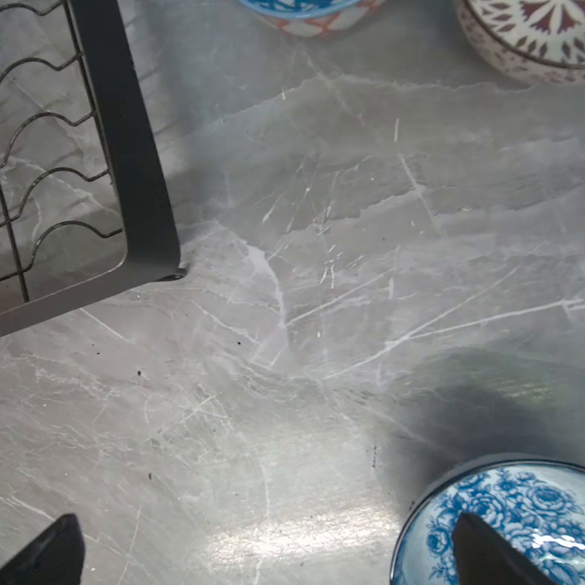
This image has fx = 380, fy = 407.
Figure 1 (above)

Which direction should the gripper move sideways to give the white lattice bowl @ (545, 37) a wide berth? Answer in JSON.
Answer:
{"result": "left"}
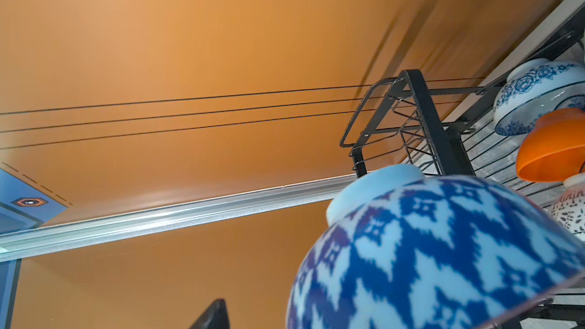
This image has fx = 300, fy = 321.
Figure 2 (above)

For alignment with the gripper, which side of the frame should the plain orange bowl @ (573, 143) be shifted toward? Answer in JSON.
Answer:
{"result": "left"}
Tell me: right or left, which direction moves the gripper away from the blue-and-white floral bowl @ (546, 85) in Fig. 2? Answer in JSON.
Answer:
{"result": "left"}
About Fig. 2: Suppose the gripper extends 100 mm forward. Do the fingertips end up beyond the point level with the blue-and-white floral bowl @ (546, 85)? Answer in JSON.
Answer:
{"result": false}
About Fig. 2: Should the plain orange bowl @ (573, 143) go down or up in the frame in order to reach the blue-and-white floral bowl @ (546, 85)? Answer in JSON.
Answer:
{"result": "up"}
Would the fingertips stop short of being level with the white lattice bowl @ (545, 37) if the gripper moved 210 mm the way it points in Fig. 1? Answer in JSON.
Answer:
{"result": false}
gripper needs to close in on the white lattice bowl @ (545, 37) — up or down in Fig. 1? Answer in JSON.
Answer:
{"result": "up"}
